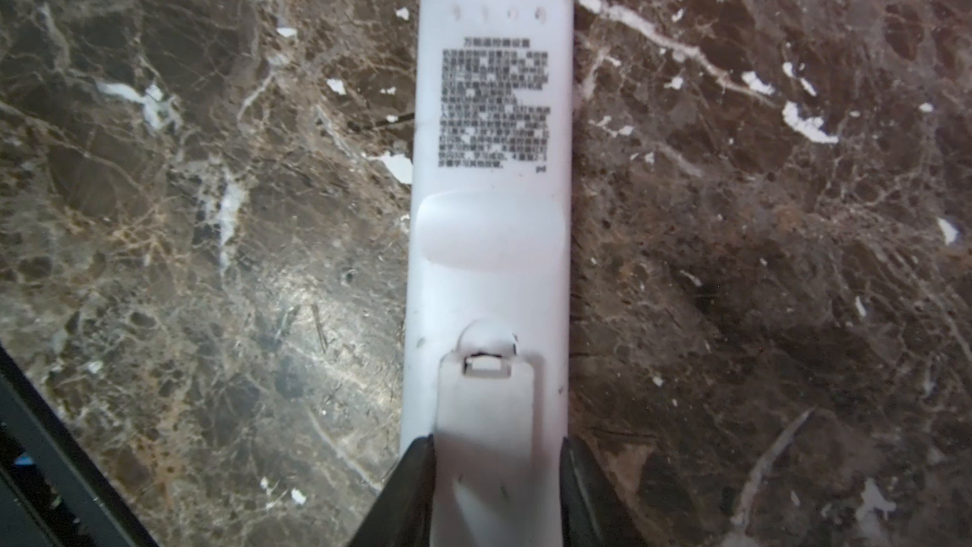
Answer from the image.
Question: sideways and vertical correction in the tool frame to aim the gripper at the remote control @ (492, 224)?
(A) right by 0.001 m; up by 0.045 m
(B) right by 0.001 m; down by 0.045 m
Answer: A

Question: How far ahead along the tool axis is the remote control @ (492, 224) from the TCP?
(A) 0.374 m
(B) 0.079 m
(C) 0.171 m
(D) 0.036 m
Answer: D

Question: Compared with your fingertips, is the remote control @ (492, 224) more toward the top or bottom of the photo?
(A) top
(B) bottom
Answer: A

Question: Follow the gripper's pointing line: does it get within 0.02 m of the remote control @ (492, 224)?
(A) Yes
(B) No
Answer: B

